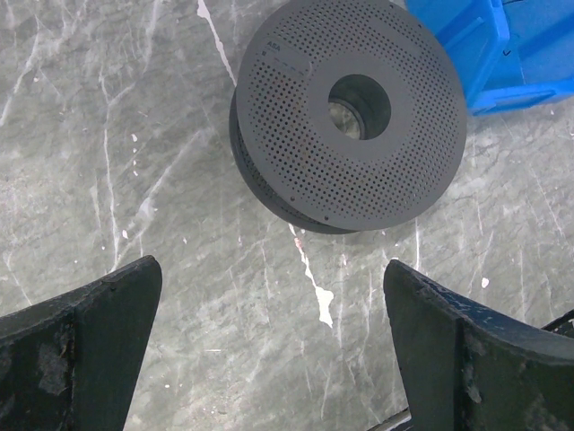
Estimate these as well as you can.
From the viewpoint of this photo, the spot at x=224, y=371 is 33 cm away.
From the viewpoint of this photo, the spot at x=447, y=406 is 9 cm away.
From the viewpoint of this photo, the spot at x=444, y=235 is 39 cm away.
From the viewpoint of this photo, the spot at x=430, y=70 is 33 cm away.
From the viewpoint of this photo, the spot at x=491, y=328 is 8 cm away.
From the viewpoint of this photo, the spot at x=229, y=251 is 34 cm away.
